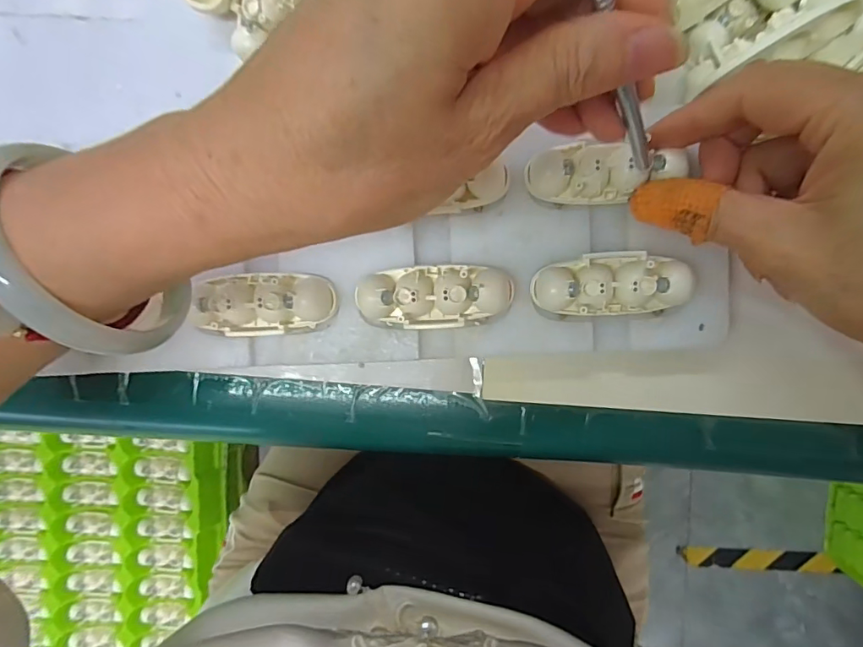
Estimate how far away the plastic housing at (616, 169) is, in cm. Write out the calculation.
Edge pixels: (524, 174), (688, 174)
True span ~ 6.5 cm
Apparent span = 688 - 524 = 164 px
Focal length ~ 490 px
Depth = focal length * true span / apparent span = 490 * 6.5 / 164 = 19.4 cm
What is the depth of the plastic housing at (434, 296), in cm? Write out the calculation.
Edge pixels: (354, 299), (514, 292)
True span ~ 6.5 cm
Apparent span = sqrt((514 - 354)**2 + (299 - 292)**2) = 160 px
Depth = focal length * true span / apparent span = 490 * 6.5 / 160 = 19.9 cm
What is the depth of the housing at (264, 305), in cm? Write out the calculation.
Edge pixels: (193, 308), (337, 300)
True span ~ 6.0 cm
Apparent span = sqrt((337 - 193)**2 + (308 - 300)**2) = 144 px
Depth = focal length * true span / apparent span = 490 * 6.0 / 144 = 20.4 cm
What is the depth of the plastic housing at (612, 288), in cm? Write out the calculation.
Edge pixels: (529, 288), (695, 282)
True span ~ 6.7 cm
Apparent span = sqrt((695 - 529)**2 + (288 - 282)**2) = 166 px
Depth = focal length * true span / apparent span = 490 * 6.7 / 166 = 19.8 cm
